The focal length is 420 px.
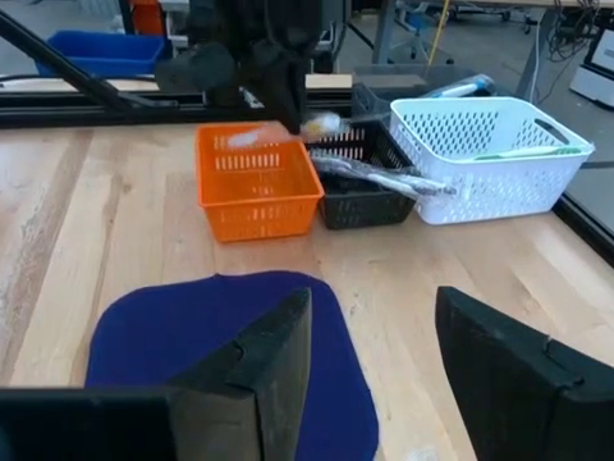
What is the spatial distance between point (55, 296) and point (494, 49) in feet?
14.131

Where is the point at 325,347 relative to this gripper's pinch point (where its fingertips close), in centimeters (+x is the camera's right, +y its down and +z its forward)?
(-0.3, 7.1, 20.8)

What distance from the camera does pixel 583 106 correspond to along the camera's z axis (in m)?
3.062

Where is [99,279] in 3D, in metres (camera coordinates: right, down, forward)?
(-0.176, 0.042, 0.360)

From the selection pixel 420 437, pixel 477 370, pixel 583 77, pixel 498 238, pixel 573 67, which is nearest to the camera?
pixel 477 370

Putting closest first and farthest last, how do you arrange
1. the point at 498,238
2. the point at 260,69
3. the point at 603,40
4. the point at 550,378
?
the point at 550,378 < the point at 260,69 < the point at 498,238 < the point at 603,40

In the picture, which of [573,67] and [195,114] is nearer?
[195,114]

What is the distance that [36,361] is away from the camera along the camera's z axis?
0.299 metres

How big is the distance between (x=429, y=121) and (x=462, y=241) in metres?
0.171

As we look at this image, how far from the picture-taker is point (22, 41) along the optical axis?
493 millimetres

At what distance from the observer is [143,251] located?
390mm

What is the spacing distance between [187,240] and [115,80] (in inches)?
16.72

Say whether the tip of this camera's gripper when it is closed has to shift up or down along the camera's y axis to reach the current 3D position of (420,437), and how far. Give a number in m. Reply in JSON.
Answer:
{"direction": "down", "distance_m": 0.118}

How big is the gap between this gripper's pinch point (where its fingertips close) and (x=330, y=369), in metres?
0.212

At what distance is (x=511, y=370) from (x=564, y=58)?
3.688 meters

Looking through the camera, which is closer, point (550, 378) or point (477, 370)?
point (550, 378)

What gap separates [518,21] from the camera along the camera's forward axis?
4704mm

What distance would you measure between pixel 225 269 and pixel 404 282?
16.3 cm

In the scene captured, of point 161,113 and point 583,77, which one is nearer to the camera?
point 161,113

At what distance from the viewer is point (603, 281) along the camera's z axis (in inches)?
15.27

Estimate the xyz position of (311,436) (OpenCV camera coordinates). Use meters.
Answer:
(0.003, 0.132, 0.265)

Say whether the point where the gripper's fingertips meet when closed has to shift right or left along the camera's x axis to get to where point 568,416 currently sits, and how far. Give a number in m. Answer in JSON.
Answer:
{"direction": "right", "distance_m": 0.018}

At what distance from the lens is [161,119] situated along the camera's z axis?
0.580m

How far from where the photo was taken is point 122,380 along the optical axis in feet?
0.949

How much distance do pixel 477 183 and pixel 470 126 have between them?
0.519ft

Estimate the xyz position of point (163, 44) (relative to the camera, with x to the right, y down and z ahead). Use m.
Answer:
(-0.718, -0.930, 2.105)

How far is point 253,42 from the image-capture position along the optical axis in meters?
0.311
